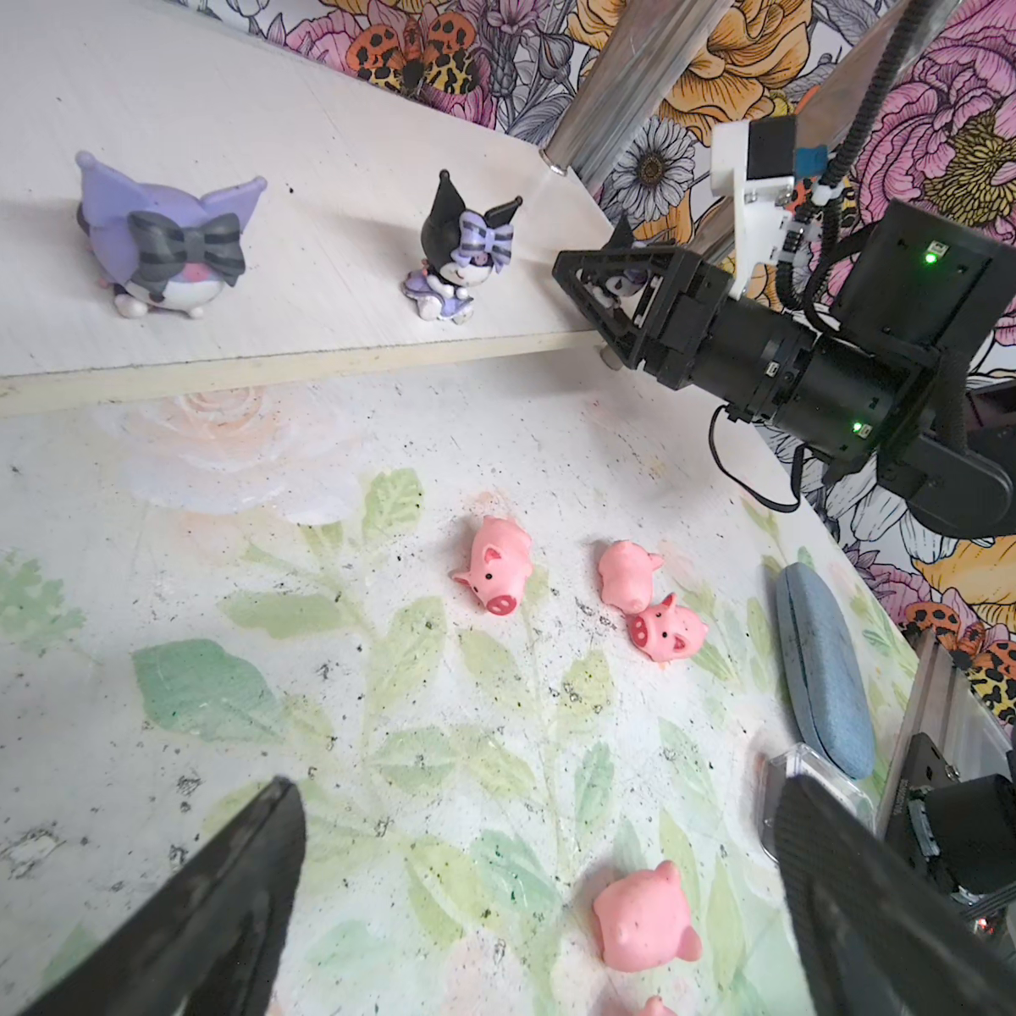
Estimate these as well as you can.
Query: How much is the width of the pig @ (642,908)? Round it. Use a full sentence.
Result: Edge to edge, the pig @ (642,908) spans 4 centimeters.
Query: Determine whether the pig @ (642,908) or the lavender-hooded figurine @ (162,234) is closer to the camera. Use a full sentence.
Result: Of the pig @ (642,908) and the lavender-hooded figurine @ (162,234), the camera is closer to the lavender-hooded figurine.
